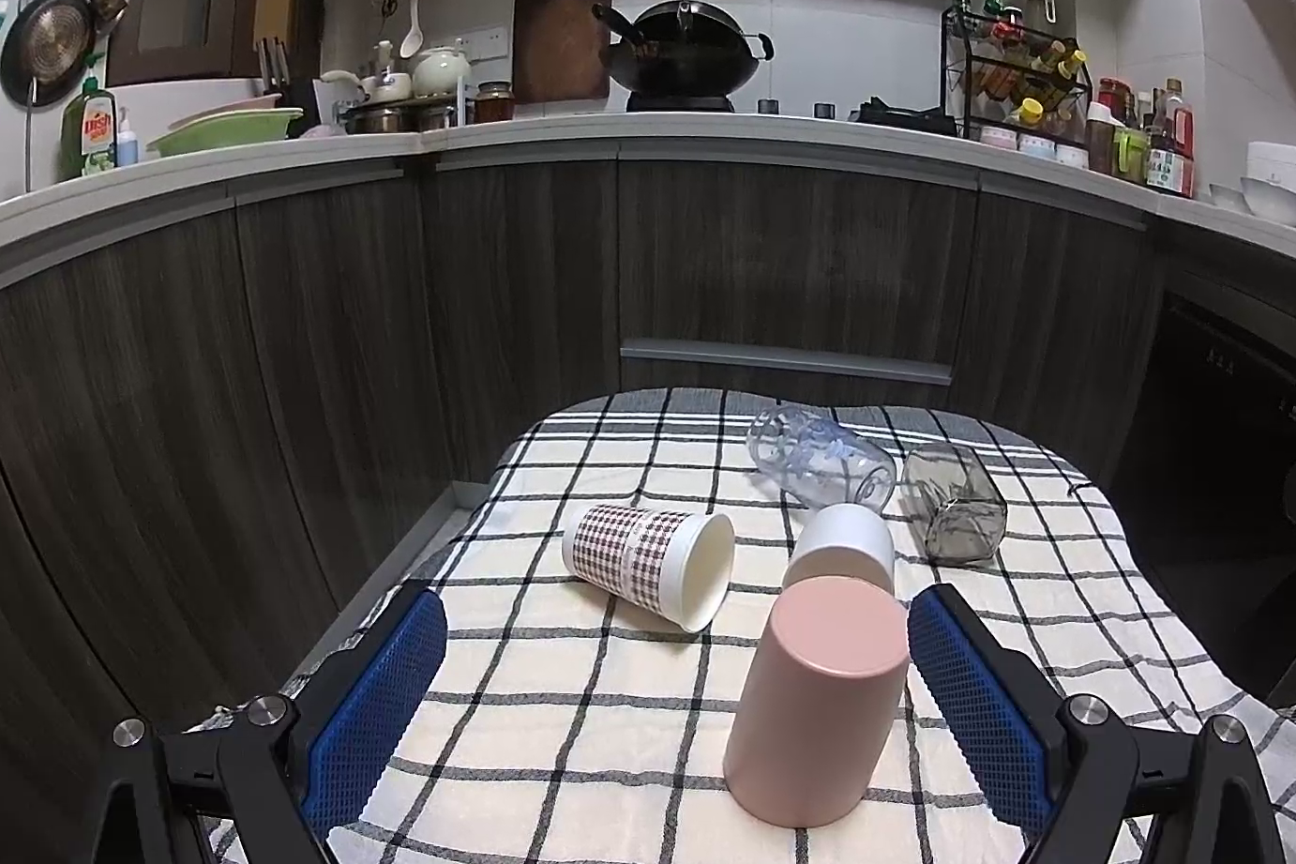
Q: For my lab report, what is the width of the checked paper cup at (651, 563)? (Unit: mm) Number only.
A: 58
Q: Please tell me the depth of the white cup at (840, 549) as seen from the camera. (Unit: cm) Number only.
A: 30.6
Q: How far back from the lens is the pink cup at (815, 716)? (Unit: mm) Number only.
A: 184
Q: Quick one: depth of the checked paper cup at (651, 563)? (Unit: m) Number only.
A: 0.313
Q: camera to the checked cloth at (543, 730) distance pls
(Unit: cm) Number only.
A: 26.1
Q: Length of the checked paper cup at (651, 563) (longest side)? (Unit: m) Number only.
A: 0.104
